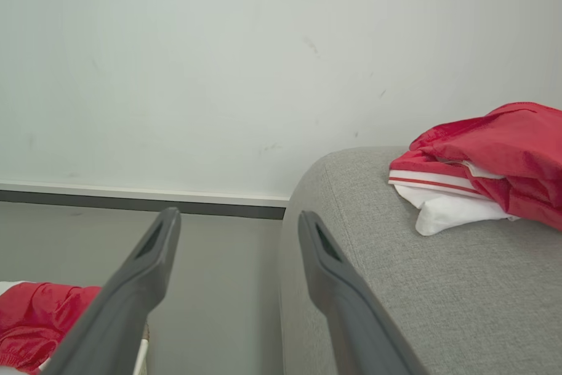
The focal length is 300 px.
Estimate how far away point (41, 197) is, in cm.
81.2
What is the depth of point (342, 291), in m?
0.08
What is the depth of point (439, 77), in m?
0.58
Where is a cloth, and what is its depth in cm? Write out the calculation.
Pixel: (25, 313)
Edges: (21, 370), (39, 283)
Apparent size = sqrt((39 - 21)^2 + (370 - 283)^2) = 89 px
Physical size ≈ 13.2 cm
Distance from the camera = focal length * physical size / apparent size = 300 * 13.2 / 89 = 44.5 cm
